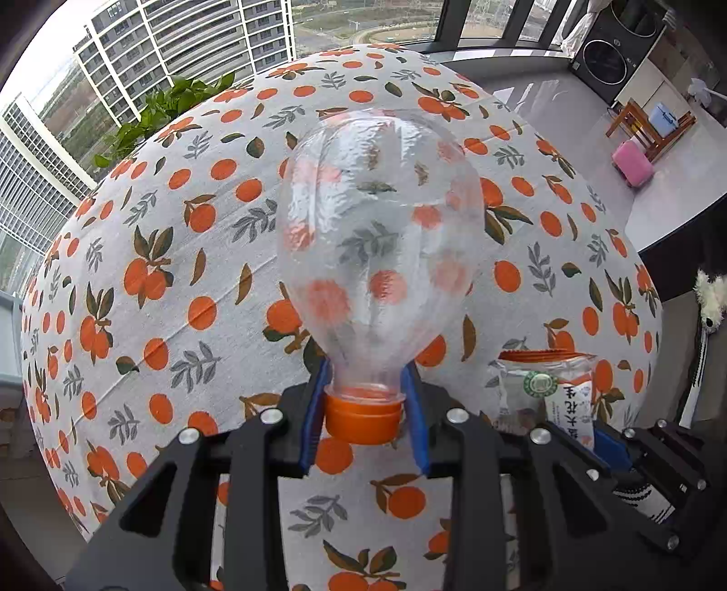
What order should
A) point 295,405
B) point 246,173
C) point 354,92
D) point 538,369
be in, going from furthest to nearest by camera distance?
point 354,92, point 246,173, point 538,369, point 295,405

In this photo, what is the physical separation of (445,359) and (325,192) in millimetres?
102

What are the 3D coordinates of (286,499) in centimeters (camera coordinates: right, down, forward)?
(-4.2, 10.8, 11.5)

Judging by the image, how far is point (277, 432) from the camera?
72mm

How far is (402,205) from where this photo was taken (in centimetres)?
8.6

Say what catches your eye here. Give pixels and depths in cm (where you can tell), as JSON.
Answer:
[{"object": "orange-print tablecloth", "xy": [182, 281], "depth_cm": 14.5}, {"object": "washing machine", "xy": [609, 60]}, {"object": "pink stool", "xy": [631, 161]}, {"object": "clear plastic bottle", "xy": [378, 245]}, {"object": "potted green plant", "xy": [158, 118], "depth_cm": 46.1}, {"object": "orange cap", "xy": [364, 416], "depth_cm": 9.1}]

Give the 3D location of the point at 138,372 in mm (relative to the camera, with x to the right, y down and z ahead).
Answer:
(-142, 47, 126)

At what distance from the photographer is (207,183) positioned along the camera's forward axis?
16.5 centimetres

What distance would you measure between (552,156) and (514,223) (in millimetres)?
118

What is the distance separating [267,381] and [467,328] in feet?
0.360

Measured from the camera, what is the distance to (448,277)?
3.70 inches

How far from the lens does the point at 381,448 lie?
0.126 meters

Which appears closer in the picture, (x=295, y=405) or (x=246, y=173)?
(x=295, y=405)

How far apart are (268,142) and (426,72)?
0.192 meters

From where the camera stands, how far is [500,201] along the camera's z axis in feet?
0.564

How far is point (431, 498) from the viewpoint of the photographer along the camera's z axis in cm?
11.8

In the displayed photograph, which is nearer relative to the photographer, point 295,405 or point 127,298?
point 295,405

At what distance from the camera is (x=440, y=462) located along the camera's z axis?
64mm
